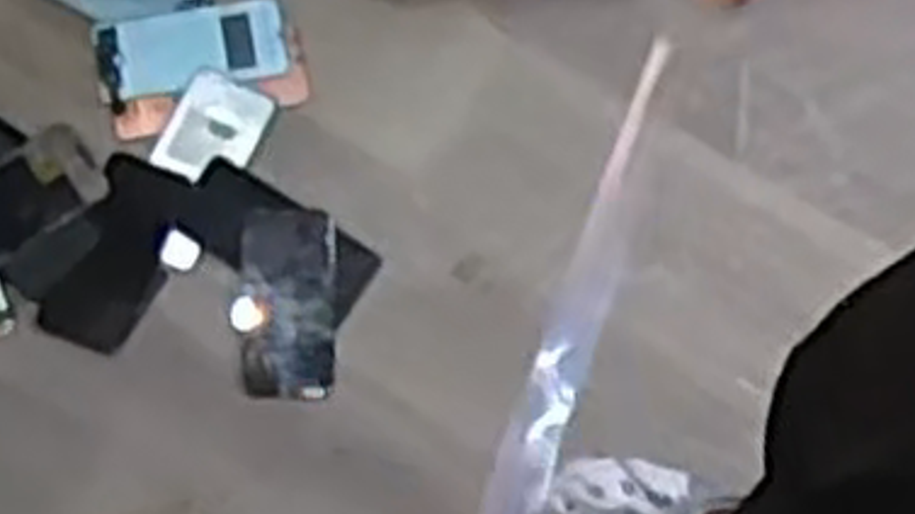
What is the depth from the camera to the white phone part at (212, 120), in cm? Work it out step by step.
Opposite edges: (238, 82), (188, 180)
Real size across the line of sight ≈ 8.9 cm
Size in pixels = √((238 - 188)² + (180 - 82)²) = 110 px
Focal length ≈ 1740 px
Distance from the camera = focal length × real size / size in pixels = 1740 × 8.9 / 110 = 140.8 cm
